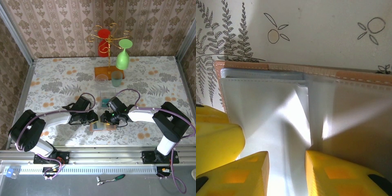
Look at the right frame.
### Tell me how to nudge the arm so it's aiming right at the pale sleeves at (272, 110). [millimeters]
Left by 10 millimetres, then up by 20 millimetres.

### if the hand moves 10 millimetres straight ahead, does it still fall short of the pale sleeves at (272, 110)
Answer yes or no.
Yes.

